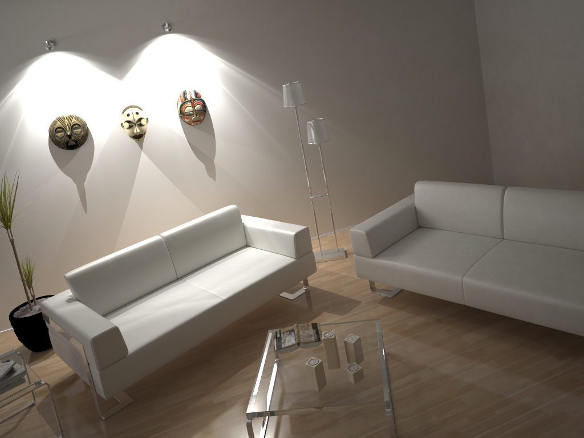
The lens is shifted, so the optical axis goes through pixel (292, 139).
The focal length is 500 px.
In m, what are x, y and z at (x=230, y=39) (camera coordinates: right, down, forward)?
(-0.59, -0.95, 4.73)

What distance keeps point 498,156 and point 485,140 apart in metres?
0.23

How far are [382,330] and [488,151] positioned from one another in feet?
10.5

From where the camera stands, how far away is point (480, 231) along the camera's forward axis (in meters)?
3.61

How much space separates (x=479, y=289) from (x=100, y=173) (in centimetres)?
327

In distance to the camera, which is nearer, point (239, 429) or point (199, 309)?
point (239, 429)

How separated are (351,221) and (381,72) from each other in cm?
162

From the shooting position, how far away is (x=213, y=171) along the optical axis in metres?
4.81

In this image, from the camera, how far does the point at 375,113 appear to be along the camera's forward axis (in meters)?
5.31

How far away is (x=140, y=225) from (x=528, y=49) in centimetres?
415

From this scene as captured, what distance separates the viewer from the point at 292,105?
14.3 ft

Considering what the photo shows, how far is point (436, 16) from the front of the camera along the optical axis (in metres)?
5.42

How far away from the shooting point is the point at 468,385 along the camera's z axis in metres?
2.71

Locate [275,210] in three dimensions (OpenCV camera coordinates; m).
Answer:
(-0.17, 0.73, 5.06)

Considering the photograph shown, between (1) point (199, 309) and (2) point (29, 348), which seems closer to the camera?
(1) point (199, 309)

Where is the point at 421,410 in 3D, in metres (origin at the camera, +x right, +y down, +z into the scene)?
(0.67, 1.41, 2.59)

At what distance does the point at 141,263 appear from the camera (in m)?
3.65

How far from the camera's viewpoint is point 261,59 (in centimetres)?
485

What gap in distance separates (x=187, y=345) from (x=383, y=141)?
3029mm

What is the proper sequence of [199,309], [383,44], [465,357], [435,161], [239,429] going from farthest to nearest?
[435,161] > [383,44] > [199,309] > [465,357] > [239,429]

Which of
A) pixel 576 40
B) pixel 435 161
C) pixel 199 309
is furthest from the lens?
pixel 435 161

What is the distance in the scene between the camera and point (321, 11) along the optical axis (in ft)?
16.4

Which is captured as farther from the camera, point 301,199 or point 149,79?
point 301,199
